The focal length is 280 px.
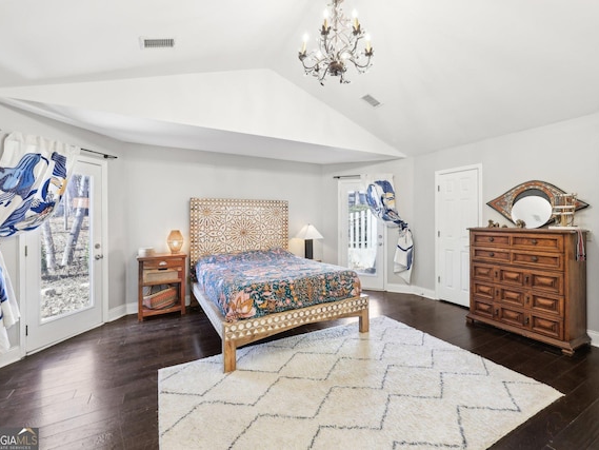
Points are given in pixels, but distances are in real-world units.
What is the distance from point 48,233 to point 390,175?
504 centimetres

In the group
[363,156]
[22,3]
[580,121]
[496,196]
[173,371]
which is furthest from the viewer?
[363,156]

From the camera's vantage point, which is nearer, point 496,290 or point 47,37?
point 47,37

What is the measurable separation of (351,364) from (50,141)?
150 inches

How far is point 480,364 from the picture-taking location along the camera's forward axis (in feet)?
8.55

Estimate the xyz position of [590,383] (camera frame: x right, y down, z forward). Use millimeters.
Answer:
(2429, 1318, 2287)

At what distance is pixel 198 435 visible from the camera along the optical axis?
1.81 meters

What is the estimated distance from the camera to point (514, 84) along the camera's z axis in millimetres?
2989

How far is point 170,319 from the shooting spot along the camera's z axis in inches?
157

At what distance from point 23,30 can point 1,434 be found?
275 centimetres

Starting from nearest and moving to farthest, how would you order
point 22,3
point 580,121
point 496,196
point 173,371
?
1. point 22,3
2. point 173,371
3. point 580,121
4. point 496,196

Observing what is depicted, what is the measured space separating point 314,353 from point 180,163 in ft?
11.7

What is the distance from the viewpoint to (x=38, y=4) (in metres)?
1.96

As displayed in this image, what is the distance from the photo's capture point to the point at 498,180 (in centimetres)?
388

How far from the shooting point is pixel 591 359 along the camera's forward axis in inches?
105

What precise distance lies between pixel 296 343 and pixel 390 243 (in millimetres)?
3021

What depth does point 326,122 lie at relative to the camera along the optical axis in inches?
171

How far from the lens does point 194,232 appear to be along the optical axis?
4.60 metres

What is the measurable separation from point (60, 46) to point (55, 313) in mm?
2780

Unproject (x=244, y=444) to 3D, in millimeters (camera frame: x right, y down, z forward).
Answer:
(-327, 1324, 1727)

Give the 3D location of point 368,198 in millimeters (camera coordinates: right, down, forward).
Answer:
(1330, -500, 5341)

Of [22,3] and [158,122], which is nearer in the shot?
[22,3]

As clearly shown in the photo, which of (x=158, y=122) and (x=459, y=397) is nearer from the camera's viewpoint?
(x=459, y=397)
